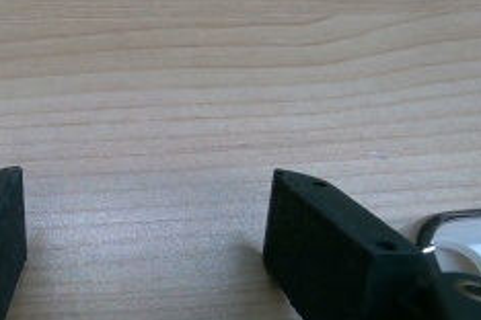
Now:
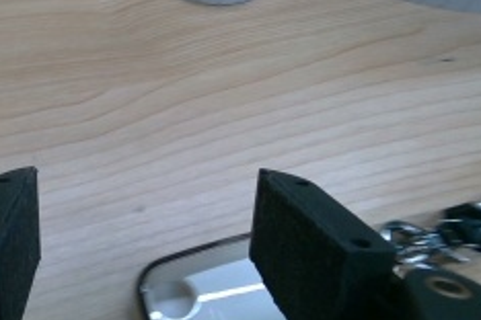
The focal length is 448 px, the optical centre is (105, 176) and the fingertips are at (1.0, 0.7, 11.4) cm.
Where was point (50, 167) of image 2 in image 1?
[263, 88]
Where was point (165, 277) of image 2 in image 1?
[441, 242]
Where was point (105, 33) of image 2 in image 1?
out of view
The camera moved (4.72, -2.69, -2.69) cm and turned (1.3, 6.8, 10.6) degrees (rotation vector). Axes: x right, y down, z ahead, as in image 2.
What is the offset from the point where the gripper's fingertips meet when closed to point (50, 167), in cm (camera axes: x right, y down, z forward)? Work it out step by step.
Same point in image 1: (263, 88)
Lens distortion: small
Without the rotation = (263, 88) rotated by (-1.3, -6.8, -10.6) degrees = (188, 79)
Shift in x = 188 - 50 = 138 px
Pixels from centre = 188 - 105 = 83 px
Depth = (focal length · move right - pixels from centre · move ahead) / shift = (448 · 4.72 - 83 · (-2.69)) / 138 = (2114.56 - (-223.27)) / 138 = 2337.83 / 138 = 16.9 cm
Right of the camera = (x - centre x) · depth / focal length = (50 - 105) · 16.9 / 448 = -2.1 cm
Down from the camera = (y - centre y) · depth / focal length = (167 - 176) · 16.9 / 448 = -0.3 cm
From the fingertips = (right, down, depth) - fingertips = (-2.1, -0.3, 16.9) - (1.0, 0.7, 11.4) = (-3.1, -1.0, 5.5) cm
Between the fingers? no
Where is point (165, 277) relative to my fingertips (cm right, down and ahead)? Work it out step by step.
Same point in image 1: (441, 242)
Lens distortion: small
Without the rotation = (441, 242) rotated by (-1.3, -6.8, -10.6) degrees = (372, 193)
Shift in x = 372 - 165 = 207 px
Pixels from centre = 372 - 105 = 267 px
Depth = (focal length · move right - pixels from centre · move ahead) / shift = (448 · 4.72 - 267 · (-2.69)) / 207 = (2114.56 - (-718.23)) / 207 = 2832.79 / 207 = 13.7 cm
Right of the camera = (x - centre x) · depth / focal length = (165 - 105) · 13.7 / 448 = 1.8 cm
Down from the camera = (y - centre y) · depth / focal length = (277 - 176) · 13.7 / 448 = 3.1 cm
From the fingertips = (right, down, depth) - fingertips = (1.8, 3.1, 13.7) - (1.0, 0.7, 11.4) = (0.8, 2.4, 2.3) cm
Between the fingers? no
